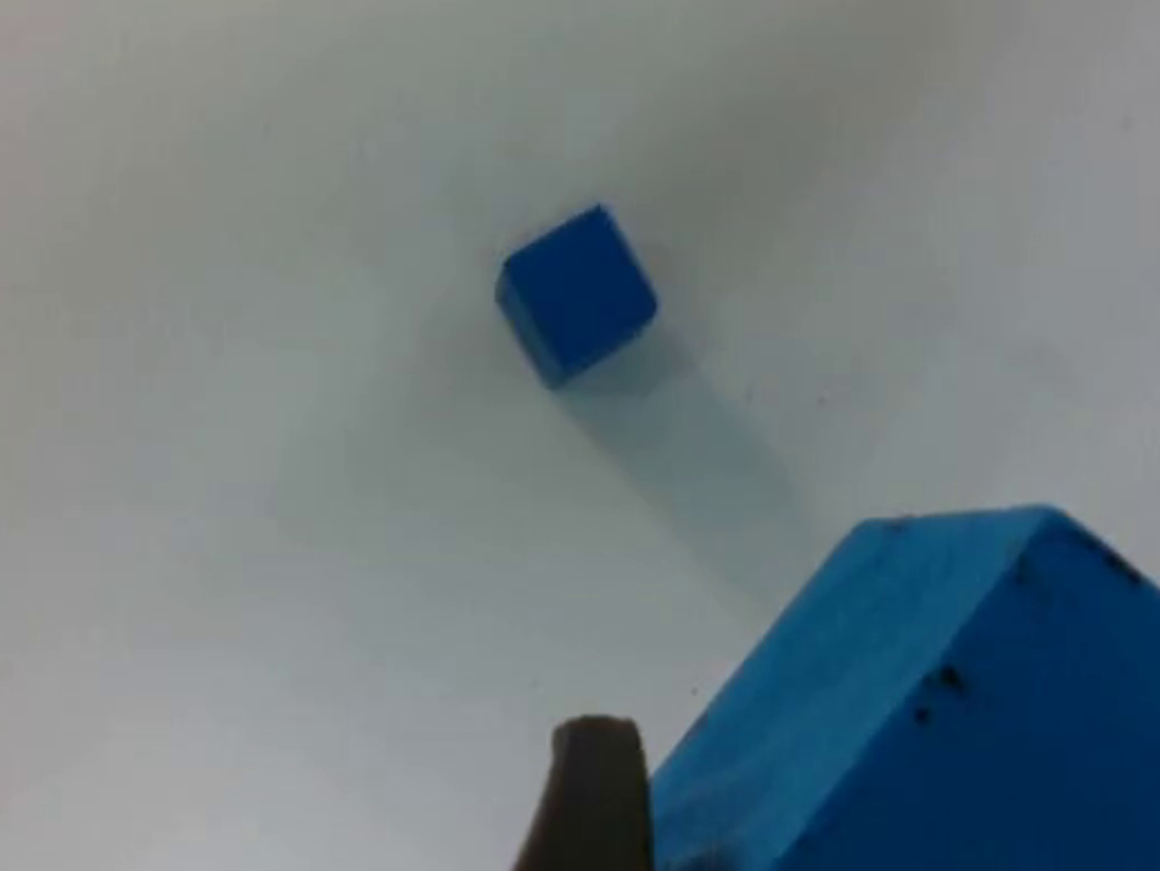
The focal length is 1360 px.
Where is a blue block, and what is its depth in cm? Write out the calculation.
Location: (576, 296)
Opposite edges: (516, 330), (637, 262)
Apparent size = sqrt((637 - 516)**2 + (330 - 262)**2) = 139 px
True size ~ 3.4 cm
Distance = focal length * true size / apparent size = 1360 * 3.4 / 139 = 33.3 cm
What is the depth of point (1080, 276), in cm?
37.6
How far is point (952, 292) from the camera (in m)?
0.371
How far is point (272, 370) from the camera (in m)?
0.346
